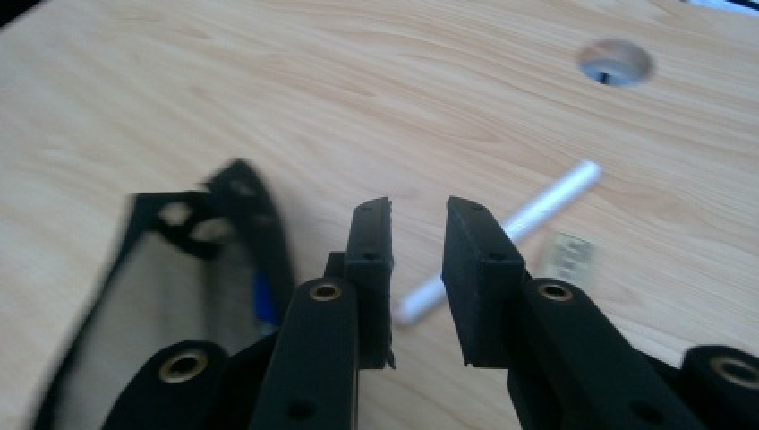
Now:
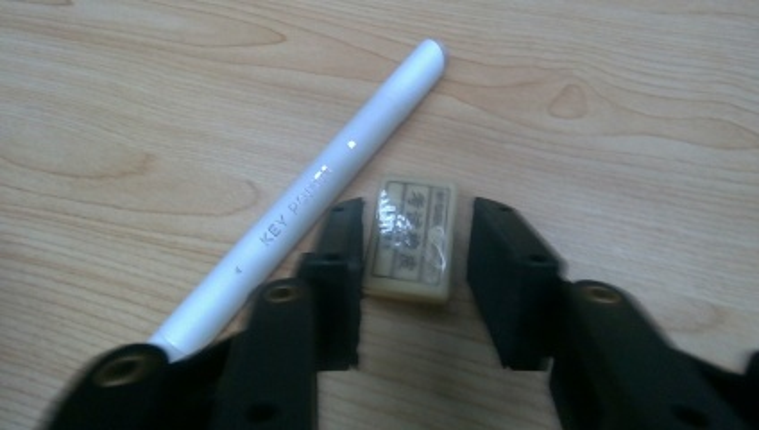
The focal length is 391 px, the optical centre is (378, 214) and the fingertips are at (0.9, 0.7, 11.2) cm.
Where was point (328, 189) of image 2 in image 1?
[523, 231]
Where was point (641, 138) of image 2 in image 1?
[715, 243]
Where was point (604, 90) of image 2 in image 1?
[695, 209]
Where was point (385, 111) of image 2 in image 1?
[560, 197]
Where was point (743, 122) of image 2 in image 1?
out of view
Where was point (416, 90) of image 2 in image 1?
[579, 188]
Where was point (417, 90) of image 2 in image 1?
[580, 188]
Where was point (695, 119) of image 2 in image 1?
[753, 238]
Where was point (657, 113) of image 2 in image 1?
[729, 230]
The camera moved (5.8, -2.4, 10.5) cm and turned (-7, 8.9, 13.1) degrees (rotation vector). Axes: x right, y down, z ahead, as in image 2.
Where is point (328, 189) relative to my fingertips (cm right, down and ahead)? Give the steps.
Same point in image 1: (523, 231)
Lens distortion: small
Without the rotation = (523, 231) rotated by (7, -8.9, -13.1) degrees = (453, 158)
Shift in x = 453 - 328 = 125 px
Pixels from centre = 453 - 378 = 75 px
Depth = (focal length * move right - pixels from centre * move ahead) / shift = (391 * 5.8 - 75 * 10.5) / 125 = (2267.8 - 787.5) / 125 = 1480.3 / 125 = 11.8 cm
Right of the camera = (x - centre x) * depth / focal length = (328 - 378) * 11.8 / 391 = -1.5 cm
Down from the camera = (y - centre y) * depth / focal length = (189 - 214) * 11.8 / 391 = -0.8 cm
From the fingertips = (right, down, depth) - fingertips = (-1.5, -0.8, 11.8) - (0.9, 0.7, 11.2) = (-2.4, -1.5, 0.6) cm
If I closed now, would that point be between the fingertips? maybe
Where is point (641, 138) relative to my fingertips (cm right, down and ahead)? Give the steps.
Same point in image 1: (715, 243)
Lens distortion: small, but there's too little parallax to triangulate reliably
Depth ~ 12.2 cm
Right of the camera = (x - centre x) * depth / focal length = (641 - 378) * 12.2 / 391 = 8.2 cm
Down from the camera = (y - centre y) * depth / focal length = (138 - 214) * 12.2 / 391 = -2.4 cm
From the fingertips = (right, down, depth) - fingertips = (8.2, -2.4, 12.2) - (0.9, 0.7, 11.2) = (7.3, -3.1, 1.0) cm
If I closed now, would that point be between the fingertips? no
